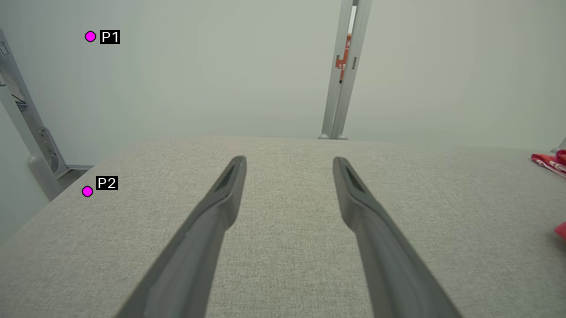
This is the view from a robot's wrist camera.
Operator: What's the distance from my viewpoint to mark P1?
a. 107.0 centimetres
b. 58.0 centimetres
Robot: b.
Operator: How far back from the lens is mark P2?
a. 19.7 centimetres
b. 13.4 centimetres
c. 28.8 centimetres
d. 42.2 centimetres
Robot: c.
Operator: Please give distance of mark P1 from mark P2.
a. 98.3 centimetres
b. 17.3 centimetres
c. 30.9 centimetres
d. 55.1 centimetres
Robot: d.
